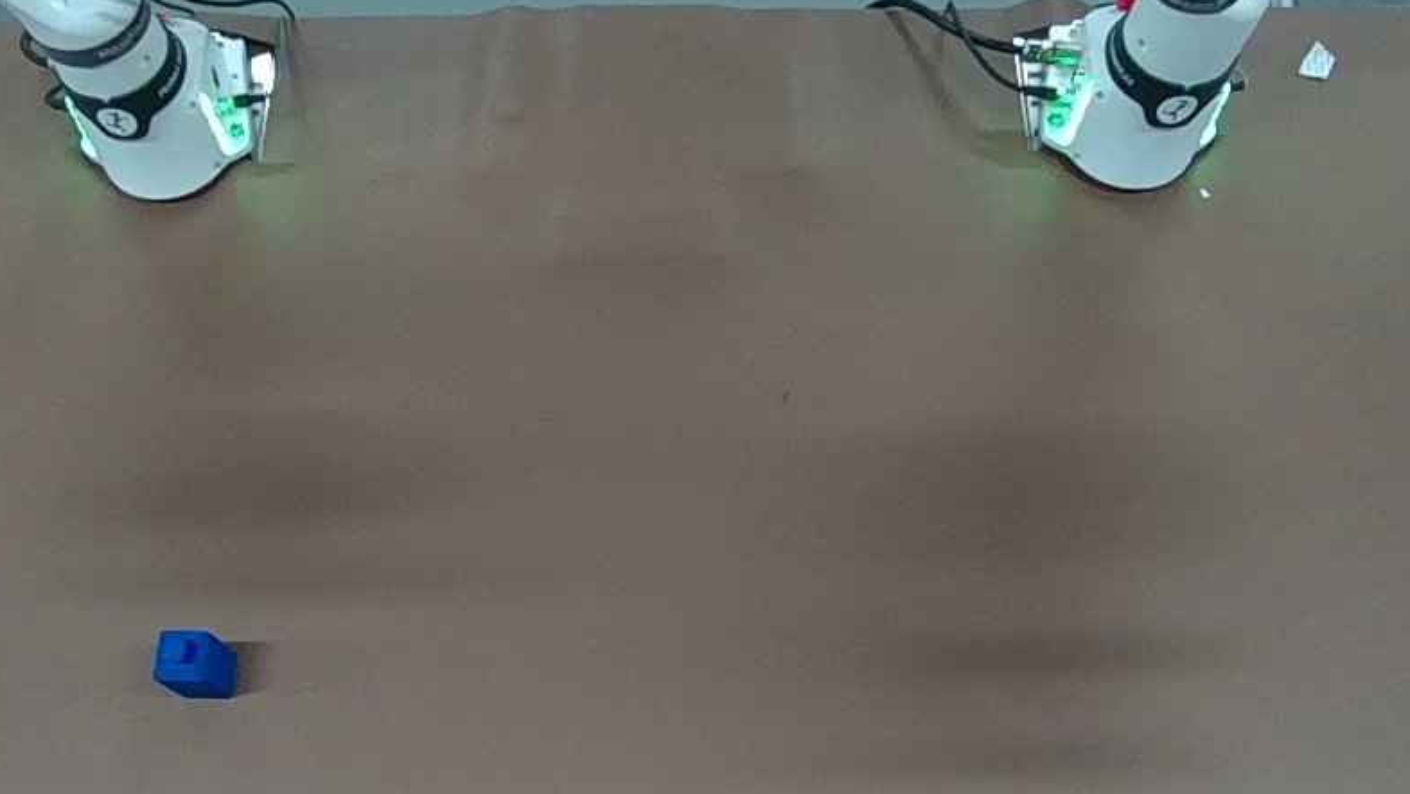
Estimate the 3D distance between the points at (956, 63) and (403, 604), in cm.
86.4
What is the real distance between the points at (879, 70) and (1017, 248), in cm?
27.1
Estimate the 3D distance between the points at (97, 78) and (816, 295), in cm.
73.5
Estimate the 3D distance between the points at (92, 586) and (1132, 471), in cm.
101.7
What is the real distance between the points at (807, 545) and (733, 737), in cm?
20.3
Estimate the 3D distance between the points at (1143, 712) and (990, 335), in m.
0.41
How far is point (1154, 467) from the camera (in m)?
1.16
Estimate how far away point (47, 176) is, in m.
1.30
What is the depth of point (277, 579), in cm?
114.3
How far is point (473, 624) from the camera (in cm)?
112.7
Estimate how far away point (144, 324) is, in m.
1.25
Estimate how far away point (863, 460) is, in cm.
116.8
